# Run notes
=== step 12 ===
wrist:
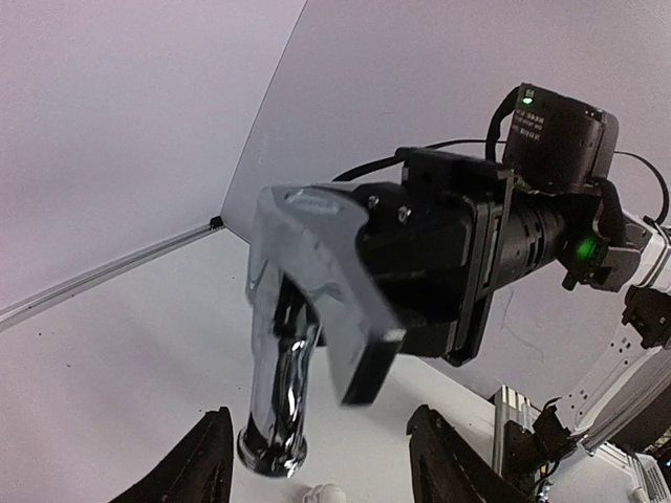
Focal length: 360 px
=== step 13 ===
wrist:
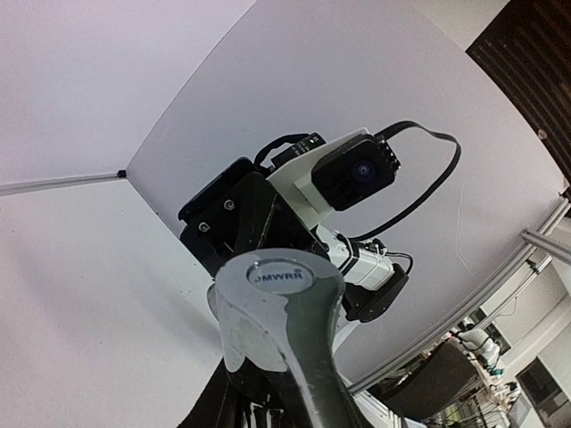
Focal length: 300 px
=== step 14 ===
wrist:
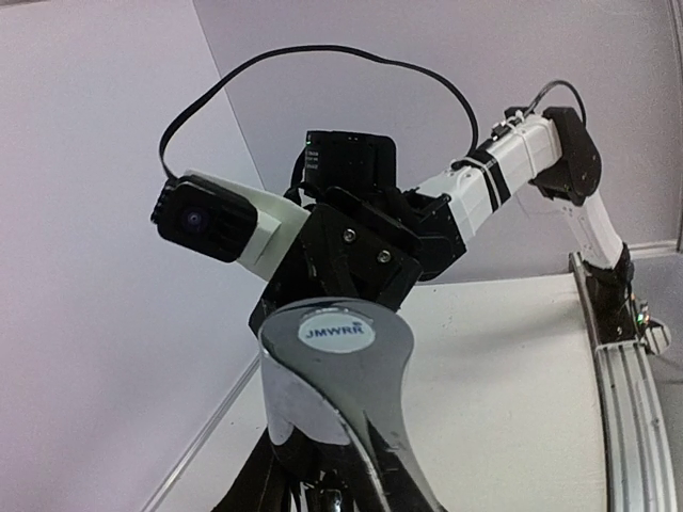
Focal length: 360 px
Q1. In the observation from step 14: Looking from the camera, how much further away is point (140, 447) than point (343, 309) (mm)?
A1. About 475 millimetres.

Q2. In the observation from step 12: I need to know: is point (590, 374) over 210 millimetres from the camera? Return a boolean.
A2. True

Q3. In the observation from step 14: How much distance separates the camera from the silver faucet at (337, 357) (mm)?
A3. The camera is 64 millimetres from the silver faucet at (337, 357).

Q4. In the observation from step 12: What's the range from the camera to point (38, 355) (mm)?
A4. Roughly 334 millimetres from the viewpoint.

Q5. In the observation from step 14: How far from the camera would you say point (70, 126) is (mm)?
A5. Point (70, 126) sits about 496 millimetres away.

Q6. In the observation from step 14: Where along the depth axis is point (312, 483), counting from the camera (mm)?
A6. Around 63 millimetres.

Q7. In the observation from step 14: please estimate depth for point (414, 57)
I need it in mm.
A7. Roughly 654 millimetres from the viewpoint.

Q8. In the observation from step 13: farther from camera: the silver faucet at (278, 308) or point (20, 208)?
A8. Point (20, 208), by depth.

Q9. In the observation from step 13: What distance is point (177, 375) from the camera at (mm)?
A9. Roughly 523 millimetres from the viewpoint.

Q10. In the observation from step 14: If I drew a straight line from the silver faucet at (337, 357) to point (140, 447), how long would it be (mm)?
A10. ~705 millimetres

